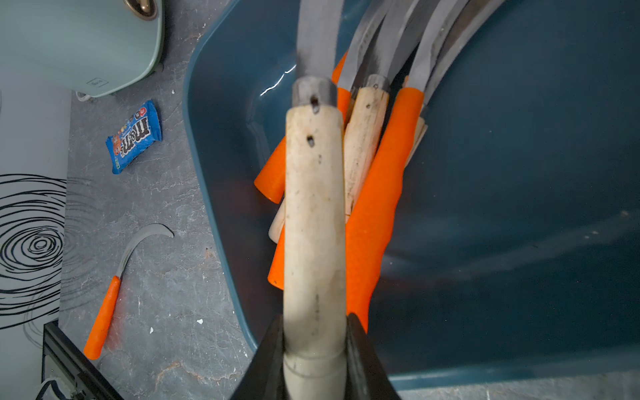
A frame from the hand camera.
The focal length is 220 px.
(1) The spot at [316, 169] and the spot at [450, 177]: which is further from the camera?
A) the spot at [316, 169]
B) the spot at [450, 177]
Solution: B
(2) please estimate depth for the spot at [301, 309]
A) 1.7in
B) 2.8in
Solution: B
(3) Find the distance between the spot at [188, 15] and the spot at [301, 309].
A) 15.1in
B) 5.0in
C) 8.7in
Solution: A
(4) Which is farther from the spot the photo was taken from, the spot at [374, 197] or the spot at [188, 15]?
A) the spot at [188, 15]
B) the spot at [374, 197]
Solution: A
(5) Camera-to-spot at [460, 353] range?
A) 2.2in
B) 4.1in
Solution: B
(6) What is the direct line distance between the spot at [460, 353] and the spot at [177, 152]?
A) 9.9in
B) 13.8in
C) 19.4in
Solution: B
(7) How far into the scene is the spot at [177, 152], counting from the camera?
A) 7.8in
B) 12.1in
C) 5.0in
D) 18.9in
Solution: B
